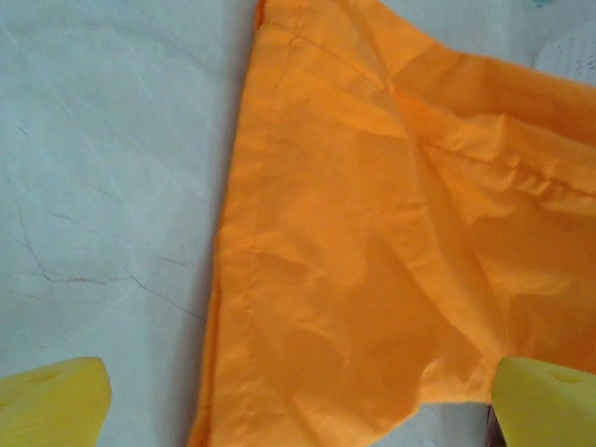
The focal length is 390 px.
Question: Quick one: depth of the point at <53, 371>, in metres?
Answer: 0.081 m

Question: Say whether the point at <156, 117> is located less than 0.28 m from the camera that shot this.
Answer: yep

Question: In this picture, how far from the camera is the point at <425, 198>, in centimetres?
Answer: 29.3 cm

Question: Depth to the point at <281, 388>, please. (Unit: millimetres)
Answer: 212 mm

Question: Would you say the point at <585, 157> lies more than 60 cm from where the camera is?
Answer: nope

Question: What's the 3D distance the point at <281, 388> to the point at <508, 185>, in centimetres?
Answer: 24.6 cm

